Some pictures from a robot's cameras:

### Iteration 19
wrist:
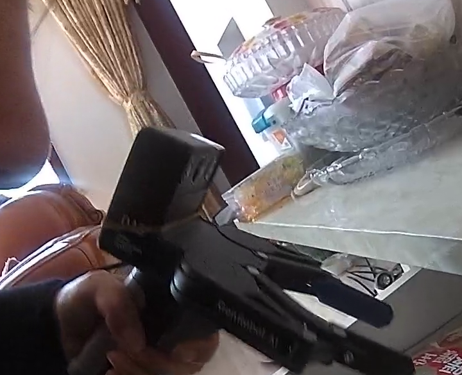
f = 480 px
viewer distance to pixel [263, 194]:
83cm
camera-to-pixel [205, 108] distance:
246cm
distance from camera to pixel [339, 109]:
59cm

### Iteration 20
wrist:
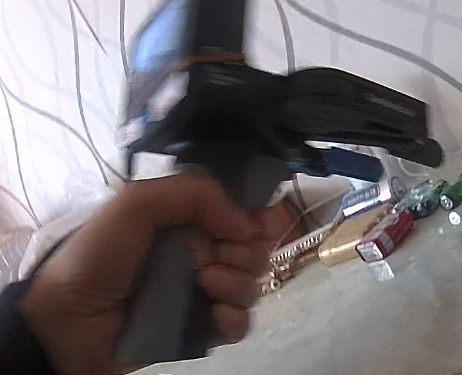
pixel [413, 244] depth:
31cm
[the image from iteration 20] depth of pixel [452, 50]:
44cm

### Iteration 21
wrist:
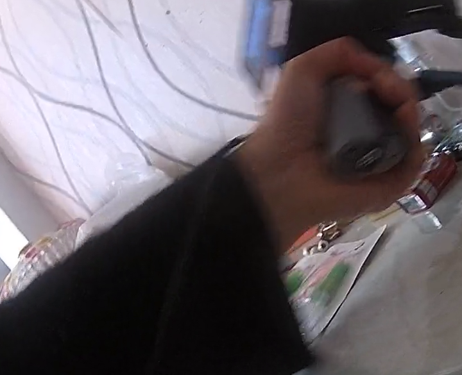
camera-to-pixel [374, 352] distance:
19cm
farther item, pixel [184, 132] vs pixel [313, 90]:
pixel [184, 132]
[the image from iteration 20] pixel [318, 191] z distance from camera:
58cm
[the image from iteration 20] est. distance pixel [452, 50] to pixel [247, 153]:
31cm
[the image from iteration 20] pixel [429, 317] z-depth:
21cm
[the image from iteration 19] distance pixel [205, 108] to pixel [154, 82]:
40cm
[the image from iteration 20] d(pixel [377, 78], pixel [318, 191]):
16cm
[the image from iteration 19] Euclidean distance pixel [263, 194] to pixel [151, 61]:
201cm
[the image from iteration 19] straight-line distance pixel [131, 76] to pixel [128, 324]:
248cm
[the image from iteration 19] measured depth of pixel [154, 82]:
265cm
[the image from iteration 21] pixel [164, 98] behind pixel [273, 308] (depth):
45cm
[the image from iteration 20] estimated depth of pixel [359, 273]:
33cm
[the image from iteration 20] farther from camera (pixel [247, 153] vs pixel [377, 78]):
pixel [377, 78]
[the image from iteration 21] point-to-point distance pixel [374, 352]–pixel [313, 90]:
13cm
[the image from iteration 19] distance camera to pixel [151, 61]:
263cm
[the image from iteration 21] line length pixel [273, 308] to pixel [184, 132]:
49cm
